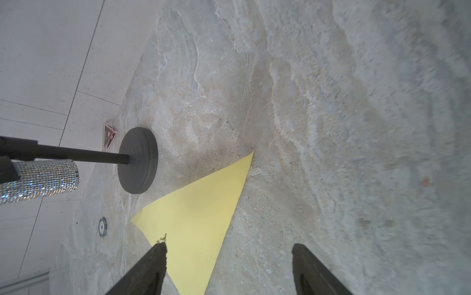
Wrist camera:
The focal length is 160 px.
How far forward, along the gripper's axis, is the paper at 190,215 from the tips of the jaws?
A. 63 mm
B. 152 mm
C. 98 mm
C
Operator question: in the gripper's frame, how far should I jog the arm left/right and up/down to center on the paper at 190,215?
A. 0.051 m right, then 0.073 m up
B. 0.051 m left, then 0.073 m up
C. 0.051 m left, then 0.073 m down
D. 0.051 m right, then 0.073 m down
C
